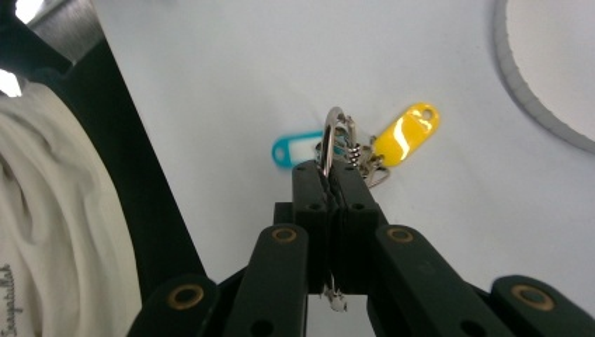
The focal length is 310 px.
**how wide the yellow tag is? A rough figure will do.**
0.02 meters.

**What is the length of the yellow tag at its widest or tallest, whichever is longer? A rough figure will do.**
0.04 meters.

